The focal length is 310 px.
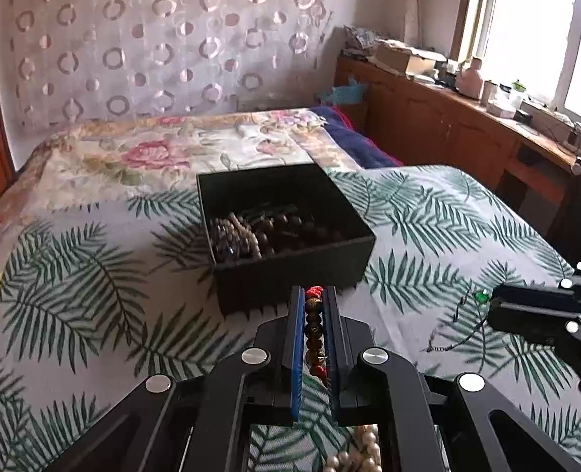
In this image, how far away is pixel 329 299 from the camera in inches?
4.32

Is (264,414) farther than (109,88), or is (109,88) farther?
(109,88)

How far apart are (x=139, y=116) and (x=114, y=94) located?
0.240 m

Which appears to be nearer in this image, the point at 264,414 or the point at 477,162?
the point at 264,414

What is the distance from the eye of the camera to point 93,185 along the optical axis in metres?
0.823

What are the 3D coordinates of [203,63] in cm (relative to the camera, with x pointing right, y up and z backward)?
(-58.4, 110.3, -173.1)

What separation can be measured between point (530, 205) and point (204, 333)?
1.715 m

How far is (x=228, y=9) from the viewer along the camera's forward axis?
1548 millimetres

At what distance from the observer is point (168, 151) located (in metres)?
1.052

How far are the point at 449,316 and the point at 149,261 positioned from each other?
280 millimetres

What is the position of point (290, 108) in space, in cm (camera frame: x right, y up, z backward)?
(-1.1, 92.6, -213.4)

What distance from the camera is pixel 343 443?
0.165 meters

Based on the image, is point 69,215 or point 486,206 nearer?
point 69,215

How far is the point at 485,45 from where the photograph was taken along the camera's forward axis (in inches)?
55.94

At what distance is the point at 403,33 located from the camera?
170.6 centimetres

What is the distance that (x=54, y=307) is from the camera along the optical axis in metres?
0.213

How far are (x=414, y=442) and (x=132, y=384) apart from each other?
0.199 metres

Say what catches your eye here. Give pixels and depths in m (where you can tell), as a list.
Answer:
- palm-leaf cloth (88, 294): 0.231 m
- wooden cabinet (491, 138): 1.134 m
- chain (461, 330)
- box (284, 229): 0.277 m
